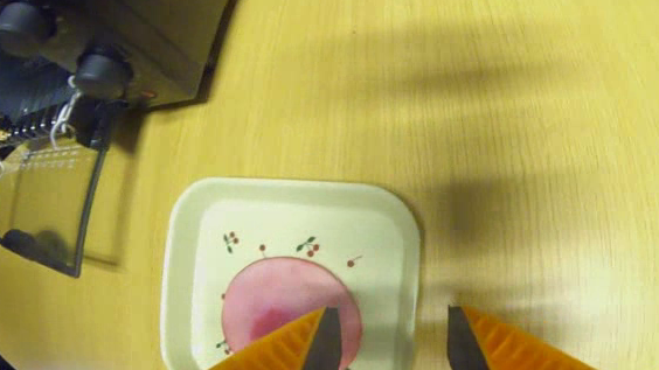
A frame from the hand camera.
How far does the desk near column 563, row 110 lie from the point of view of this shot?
Roughly 17 centimeters.
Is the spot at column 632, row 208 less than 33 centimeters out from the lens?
Yep.
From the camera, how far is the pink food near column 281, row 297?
Roughly 20 centimeters.
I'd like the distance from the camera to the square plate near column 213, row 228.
Roughly 24 centimeters.
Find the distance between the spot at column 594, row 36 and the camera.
Roughly 16 centimeters.
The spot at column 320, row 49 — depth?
Roughly 24 centimeters.
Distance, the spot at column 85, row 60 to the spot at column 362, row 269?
Roughly 21 centimeters.
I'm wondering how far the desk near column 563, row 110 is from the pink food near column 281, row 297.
Roughly 19 centimeters.
